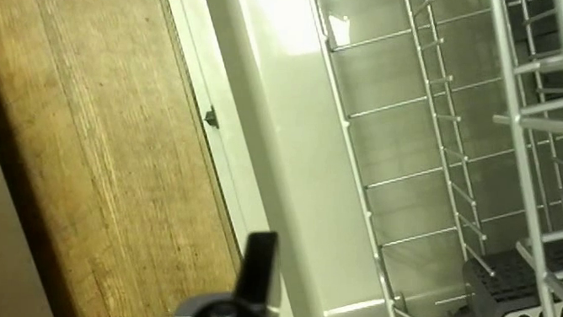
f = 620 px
how far apart the surface at (83, 67) and the surface at (205, 161)
Use a full sentence.
Answer:
The straight-line distance between the surface at (83, 67) and the surface at (205, 161) is 195 mm.
Estimate depth: the surface at (190, 194). Use a full sentence.
Answer:
From the lens, the surface at (190, 194) is about 834 mm away.
Give the depth of the surface at (482, 115) relative to the camera. Use a full sentence.
Answer:
The camera is separated from the surface at (482, 115) by 603 mm.
Please report the distance between the lens and the surface at (193, 34). Use a full sentence.
Answer:
The surface at (193, 34) appears at a camera distance of 608 mm.
